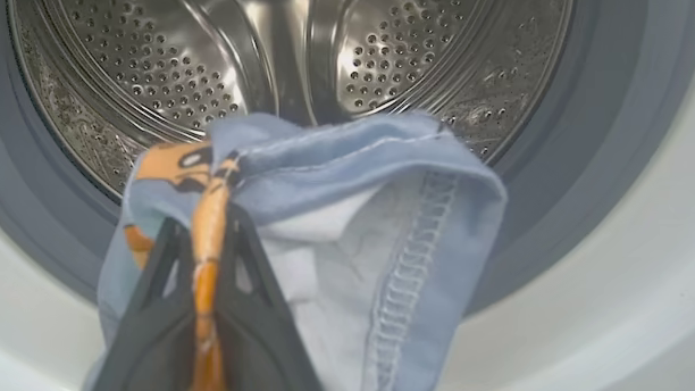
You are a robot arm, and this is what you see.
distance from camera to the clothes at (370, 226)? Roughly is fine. 107mm
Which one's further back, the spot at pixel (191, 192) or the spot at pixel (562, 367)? the spot at pixel (562, 367)
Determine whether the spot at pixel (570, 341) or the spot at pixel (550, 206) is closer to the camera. the spot at pixel (550, 206)
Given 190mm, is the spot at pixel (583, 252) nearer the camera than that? no
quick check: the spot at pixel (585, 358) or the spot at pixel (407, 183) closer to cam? the spot at pixel (407, 183)
